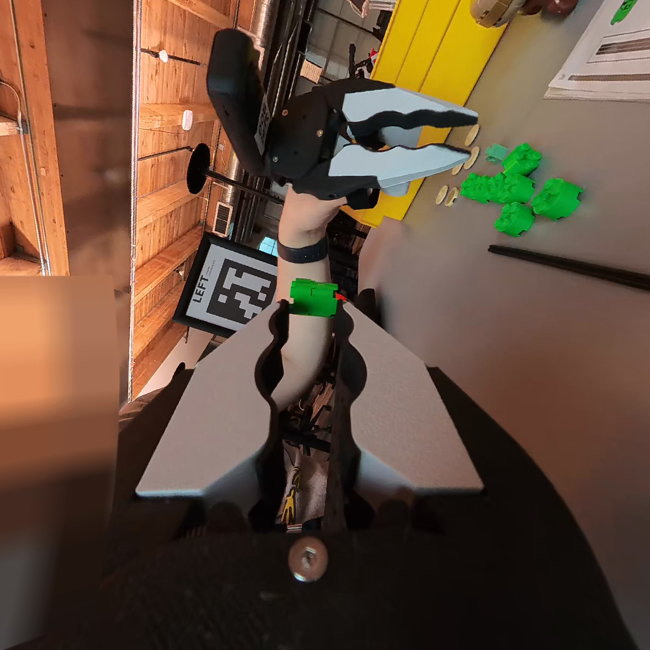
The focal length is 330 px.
Measured in 3D, the distance from the bright green Lego assembly at pixel (x=314, y=297) to the spot at pixel (x=106, y=88) is 3.241 meters.
Depth-wise, of the spot at pixel (x=541, y=13) and the bright green Lego assembly at pixel (x=314, y=297), the nearer is the bright green Lego assembly at pixel (x=314, y=297).
Between the spot at pixel (x=26, y=16) and the spot at pixel (x=610, y=377), the one that lies farther from the camera is the spot at pixel (x=26, y=16).
Measured from the camera, the closer of the spot at pixel (x=386, y=243) and the spot at pixel (x=446, y=233) is the spot at pixel (x=446, y=233).
